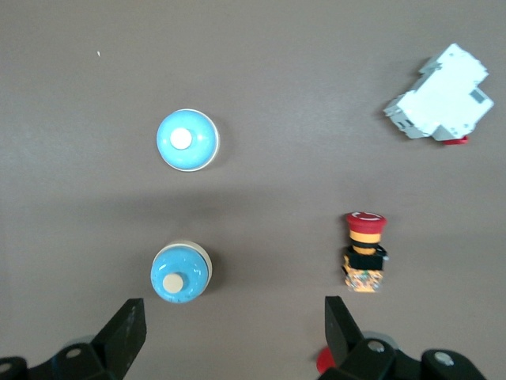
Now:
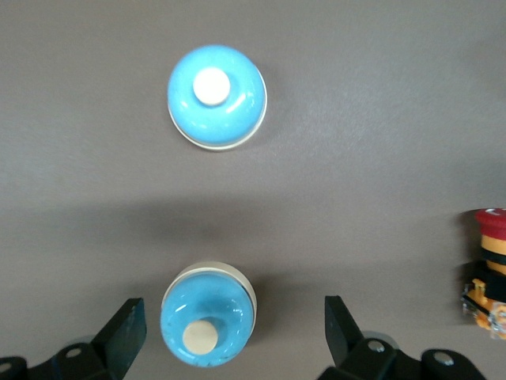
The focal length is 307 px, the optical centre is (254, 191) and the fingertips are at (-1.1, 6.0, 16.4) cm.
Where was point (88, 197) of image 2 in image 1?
[106, 197]
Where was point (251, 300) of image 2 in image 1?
[207, 265]
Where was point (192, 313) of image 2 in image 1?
[169, 269]
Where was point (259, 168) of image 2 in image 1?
[214, 182]
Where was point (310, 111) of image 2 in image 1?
[247, 147]
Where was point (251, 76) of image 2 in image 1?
[205, 131]
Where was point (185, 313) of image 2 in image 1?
[165, 269]
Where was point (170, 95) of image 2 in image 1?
[157, 140]
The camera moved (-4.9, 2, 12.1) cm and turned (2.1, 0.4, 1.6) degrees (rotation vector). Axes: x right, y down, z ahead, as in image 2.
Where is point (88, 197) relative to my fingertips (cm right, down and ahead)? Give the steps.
Match in image 1: (106, 197)
Lens distortion: small
With the camera's turn undone = (106, 197) rotated by (-2.1, -0.4, -1.6) degrees = (103, 212)
Parallax in x = 103 - 88 = 15 px
Pixels from centre = 103 - 254 = -151 px
Depth = (focal length * move right - pixels from centre * move ahead) / parallax = (307 * (-4.9) - (-151) * 12.1) / 15 = (-1504.3 - (-1827.1)) / 15 = 322.8 / 15 = 21.5 cm
Right of the camera ≈ -11.8 cm
Down from the camera ≈ 0.5 cm
Offset = (right, down, depth) - fingertips = (-11.8, 0.5, 21.5) - (-1.1, 6.0, 16.4) = (-10.7, -5.5, 5.1) cm
Would the fingertips close on that exact spot? no
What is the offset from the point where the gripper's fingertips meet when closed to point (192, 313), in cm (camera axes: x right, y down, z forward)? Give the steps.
Match in image 1: (169, 269)
Lens distortion: small
With the camera's turn undone = (169, 269) rotated by (-2.1, -0.4, -1.6) degrees = (168, 284)
Parallax in y = 284 - 313 = -29 px
Pixels from centre = 284 - 191 = 93 px
Depth = (focal length * move down - pixels from centre * move ahead) / parallax = (307 * 2 - 93 * 12.1) / (-29) = (614 - 1125.3) / (-29) = -511.3 / (-29) = 17.6 cm
Right of the camera = (x - centre x) * depth / focal length = (192 - 254) * 17.6 / 307 = -3.6 cm
Down from the camera = (y - centre y) * depth / focal length = (313 - 191) * 17.6 / 307 = 7.0 cm
Offset = (right, down, depth) - fingertips = (-3.6, 7.0, 17.6) - (-1.1, 6.0, 16.4) = (-2.5, 1.0, 1.2) cm
Would the fingertips close on that exact spot? maybe
